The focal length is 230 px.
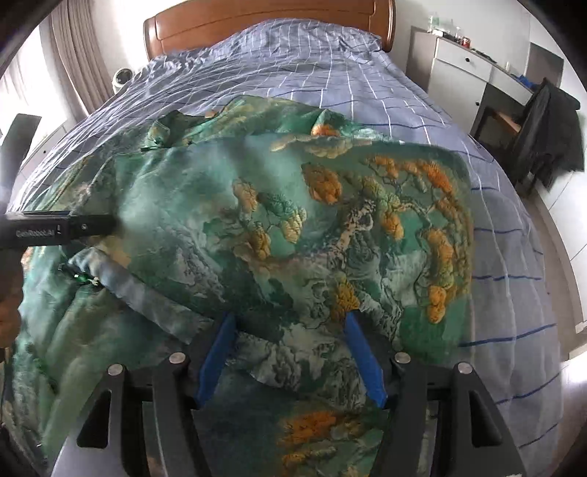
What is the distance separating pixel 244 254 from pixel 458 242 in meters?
0.128

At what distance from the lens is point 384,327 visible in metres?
0.102

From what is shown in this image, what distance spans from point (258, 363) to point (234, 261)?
0.184 ft

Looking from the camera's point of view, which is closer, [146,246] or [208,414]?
[208,414]

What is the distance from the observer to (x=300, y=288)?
11.4 cm

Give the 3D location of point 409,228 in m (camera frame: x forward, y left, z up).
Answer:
(0.113, -0.068, 0.014)

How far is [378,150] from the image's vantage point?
136mm

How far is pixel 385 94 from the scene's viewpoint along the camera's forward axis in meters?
0.334

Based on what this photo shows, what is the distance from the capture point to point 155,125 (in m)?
0.250

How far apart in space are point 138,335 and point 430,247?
0.596ft

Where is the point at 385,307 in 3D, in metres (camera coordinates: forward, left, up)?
(0.105, -0.049, -0.027)

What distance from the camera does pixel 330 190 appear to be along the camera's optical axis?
0.127m

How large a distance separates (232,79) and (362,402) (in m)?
0.700

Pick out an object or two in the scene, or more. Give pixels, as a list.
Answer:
- dark jacket (550,128)

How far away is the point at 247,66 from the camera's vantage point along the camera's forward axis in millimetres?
611

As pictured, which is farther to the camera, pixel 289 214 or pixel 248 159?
pixel 248 159

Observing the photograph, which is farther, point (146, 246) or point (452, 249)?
point (146, 246)

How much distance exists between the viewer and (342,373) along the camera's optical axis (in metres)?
0.094
